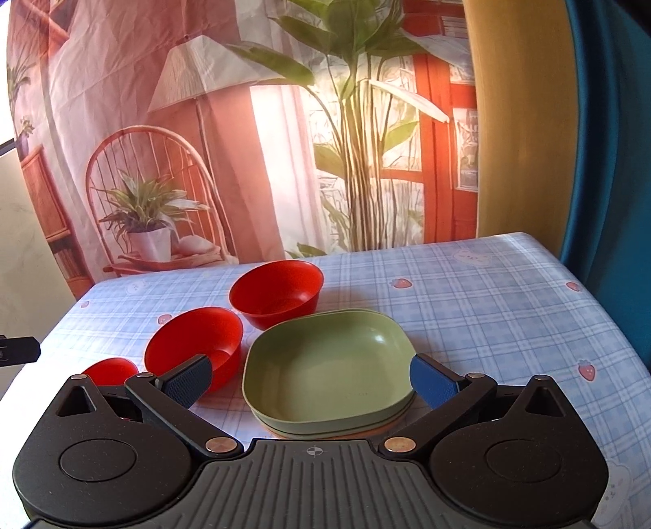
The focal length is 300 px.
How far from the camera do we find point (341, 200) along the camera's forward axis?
556 millimetres

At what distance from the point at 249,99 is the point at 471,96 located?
15.34 inches

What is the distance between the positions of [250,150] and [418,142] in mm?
305

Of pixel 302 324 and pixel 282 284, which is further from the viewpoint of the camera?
pixel 282 284

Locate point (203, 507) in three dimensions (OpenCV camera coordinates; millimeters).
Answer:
(-18, 37, 39)

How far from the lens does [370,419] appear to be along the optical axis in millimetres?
203

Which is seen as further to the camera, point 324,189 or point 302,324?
point 324,189

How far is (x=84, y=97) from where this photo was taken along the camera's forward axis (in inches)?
18.95

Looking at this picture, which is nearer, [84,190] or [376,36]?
[376,36]

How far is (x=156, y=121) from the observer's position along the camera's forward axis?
50.8 centimetres

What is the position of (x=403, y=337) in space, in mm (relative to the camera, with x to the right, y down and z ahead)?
(88, 49, 274)

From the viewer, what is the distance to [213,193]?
1.932ft

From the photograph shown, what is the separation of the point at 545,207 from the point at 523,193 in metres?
0.07

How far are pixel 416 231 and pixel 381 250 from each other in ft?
0.32

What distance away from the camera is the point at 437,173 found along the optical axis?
1.583ft

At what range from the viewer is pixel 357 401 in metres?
0.27

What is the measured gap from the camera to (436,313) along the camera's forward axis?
1.145ft
